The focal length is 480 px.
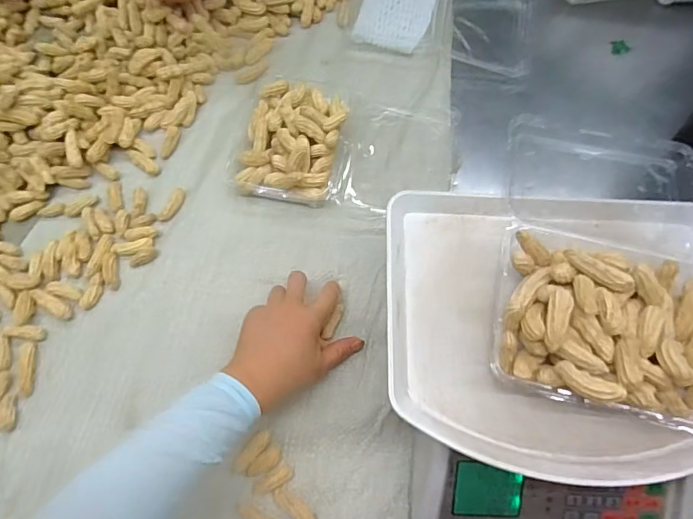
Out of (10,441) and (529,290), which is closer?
(529,290)

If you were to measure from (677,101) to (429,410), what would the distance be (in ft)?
1.87

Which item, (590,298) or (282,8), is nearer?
(590,298)

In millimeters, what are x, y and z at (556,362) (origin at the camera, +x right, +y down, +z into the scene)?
(151, 74, 350)

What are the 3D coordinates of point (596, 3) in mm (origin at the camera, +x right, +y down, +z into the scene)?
(370, -381, 713)

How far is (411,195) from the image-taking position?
1.409 ft

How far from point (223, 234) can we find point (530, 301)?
0.34 m

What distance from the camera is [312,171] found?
0.55 meters

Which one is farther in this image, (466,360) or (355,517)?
(355,517)

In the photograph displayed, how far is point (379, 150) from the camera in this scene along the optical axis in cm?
58.8

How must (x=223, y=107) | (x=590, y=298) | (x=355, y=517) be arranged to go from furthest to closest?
(x=223, y=107) → (x=355, y=517) → (x=590, y=298)

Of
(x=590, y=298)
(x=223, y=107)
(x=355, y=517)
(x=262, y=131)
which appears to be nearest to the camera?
(x=590, y=298)

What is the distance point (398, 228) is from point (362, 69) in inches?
12.72

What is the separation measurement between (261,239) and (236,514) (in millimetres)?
278

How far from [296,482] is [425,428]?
6.50 inches

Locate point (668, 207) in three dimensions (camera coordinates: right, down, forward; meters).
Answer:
(0.286, -0.047, 0.432)

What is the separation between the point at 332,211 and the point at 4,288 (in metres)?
0.37

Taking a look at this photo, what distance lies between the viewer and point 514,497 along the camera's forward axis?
0.41 metres

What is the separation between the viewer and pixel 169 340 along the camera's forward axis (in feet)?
1.64

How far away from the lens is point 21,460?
0.46 meters

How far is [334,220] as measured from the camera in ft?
1.83

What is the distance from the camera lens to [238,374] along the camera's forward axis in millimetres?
418

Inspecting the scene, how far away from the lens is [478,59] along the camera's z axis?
2.140ft
